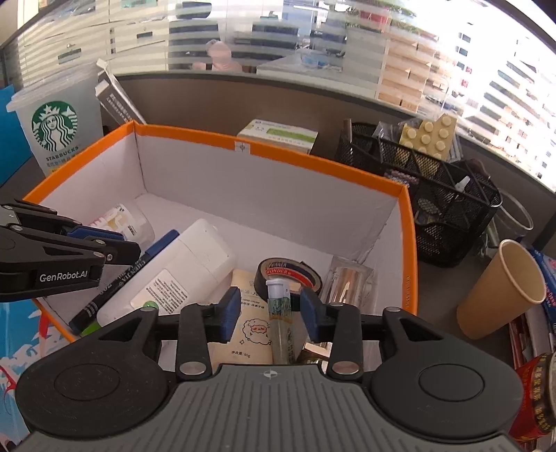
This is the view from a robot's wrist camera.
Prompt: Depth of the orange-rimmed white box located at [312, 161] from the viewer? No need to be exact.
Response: roughly 205mm

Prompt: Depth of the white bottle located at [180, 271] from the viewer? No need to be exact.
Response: roughly 198mm

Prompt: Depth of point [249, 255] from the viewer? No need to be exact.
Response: roughly 260mm

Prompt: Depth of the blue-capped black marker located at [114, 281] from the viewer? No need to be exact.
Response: roughly 205mm

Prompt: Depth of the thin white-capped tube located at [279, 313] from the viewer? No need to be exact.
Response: roughly 171mm

